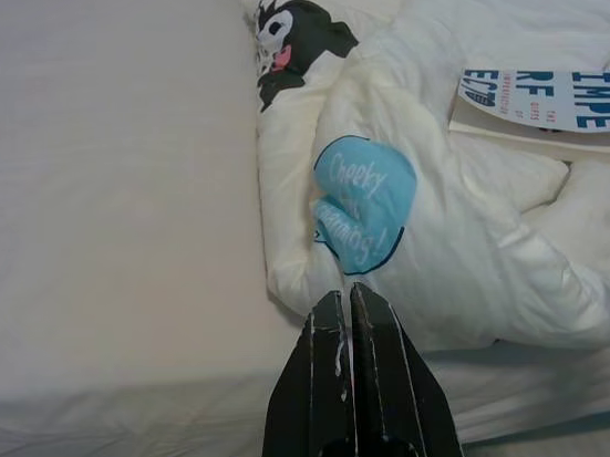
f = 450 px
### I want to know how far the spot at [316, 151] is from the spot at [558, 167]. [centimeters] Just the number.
26.7

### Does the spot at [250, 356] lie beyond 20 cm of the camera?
Yes.

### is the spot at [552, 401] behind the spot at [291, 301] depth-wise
Yes.

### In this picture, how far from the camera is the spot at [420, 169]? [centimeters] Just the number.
25.4

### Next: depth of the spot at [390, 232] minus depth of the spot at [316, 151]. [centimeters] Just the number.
-5.0

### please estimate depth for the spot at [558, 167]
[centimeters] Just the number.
43.0

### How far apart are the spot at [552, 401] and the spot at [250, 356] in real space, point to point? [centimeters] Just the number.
26.2

